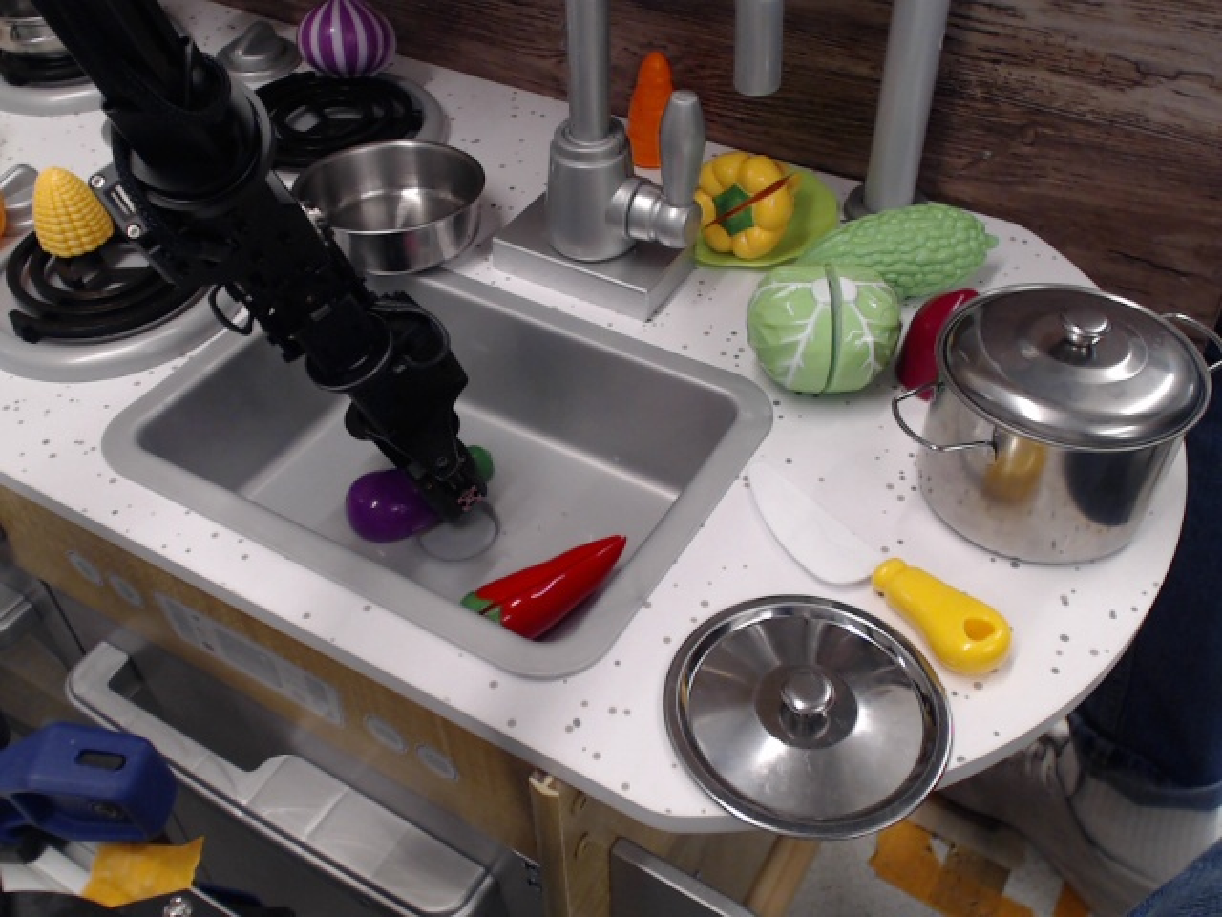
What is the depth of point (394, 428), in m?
0.513
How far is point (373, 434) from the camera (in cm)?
52.4
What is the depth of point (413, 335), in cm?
49.3
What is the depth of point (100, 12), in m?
0.290
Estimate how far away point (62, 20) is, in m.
0.293
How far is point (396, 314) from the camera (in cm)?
50.1
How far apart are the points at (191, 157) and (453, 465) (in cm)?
18.5
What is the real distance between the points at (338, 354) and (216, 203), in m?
0.119
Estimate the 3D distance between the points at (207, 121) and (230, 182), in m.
0.028
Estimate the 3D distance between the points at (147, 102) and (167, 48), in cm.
1.8
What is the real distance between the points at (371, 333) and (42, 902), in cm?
26.5
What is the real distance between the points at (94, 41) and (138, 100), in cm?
2.8
